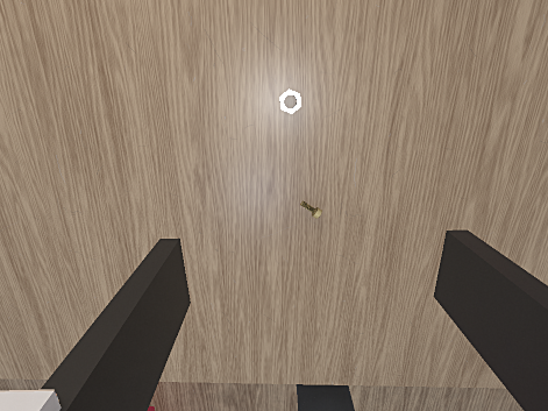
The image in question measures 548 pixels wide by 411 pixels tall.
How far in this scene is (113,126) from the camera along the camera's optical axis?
0.289 metres

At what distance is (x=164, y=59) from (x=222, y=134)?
8.5 centimetres

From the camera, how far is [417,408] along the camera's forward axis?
152.3 centimetres

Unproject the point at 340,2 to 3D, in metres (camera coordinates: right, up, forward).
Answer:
(0.058, 0.177, 0.252)

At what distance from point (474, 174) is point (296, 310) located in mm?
253

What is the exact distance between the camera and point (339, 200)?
1.033ft

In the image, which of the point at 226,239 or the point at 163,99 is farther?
the point at 226,239

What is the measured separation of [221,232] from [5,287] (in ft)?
0.934

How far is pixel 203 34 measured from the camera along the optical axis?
26.1 cm

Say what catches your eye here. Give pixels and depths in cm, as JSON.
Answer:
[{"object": "nut", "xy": [297, 105], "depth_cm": 27.2}, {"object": "bolt", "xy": [312, 210], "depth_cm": 31.0}]

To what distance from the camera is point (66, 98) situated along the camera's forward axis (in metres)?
0.281

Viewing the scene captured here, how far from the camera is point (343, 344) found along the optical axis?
384mm

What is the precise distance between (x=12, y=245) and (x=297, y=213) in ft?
1.100

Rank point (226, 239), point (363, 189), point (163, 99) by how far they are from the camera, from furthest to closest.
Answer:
point (226, 239)
point (363, 189)
point (163, 99)

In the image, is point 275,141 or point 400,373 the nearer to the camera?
point 275,141

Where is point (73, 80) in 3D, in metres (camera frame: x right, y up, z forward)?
(-0.192, 0.119, 0.275)

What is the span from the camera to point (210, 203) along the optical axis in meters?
0.317

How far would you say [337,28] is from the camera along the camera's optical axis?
259mm
